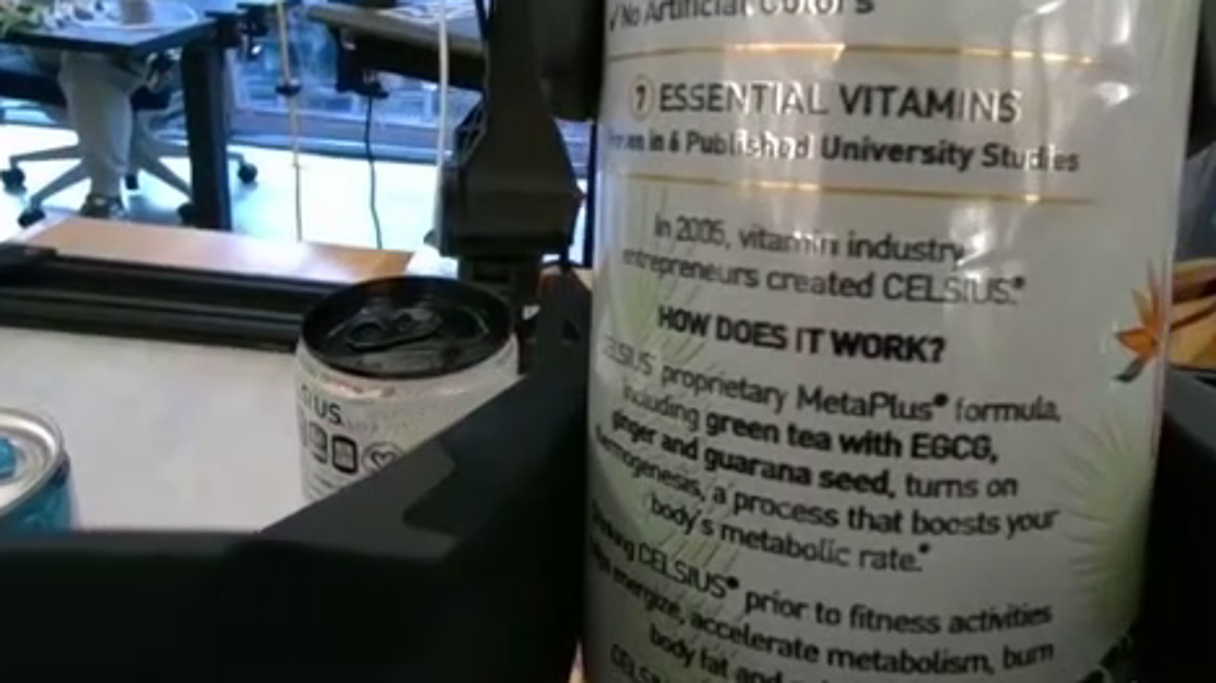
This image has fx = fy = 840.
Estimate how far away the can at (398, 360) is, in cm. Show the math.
Real size ≈ 5.8 cm
Edge pixels: (298, 408), (507, 309)
Size in the image = √((507 − 298)² + (408 − 309)²) = 231 px
Distance = focal length × real size / size in the image = 840 × 5.8 / 231 = 21.1 cm
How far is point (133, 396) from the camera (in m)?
0.489
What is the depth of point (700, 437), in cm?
6.7
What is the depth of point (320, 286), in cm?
60.4
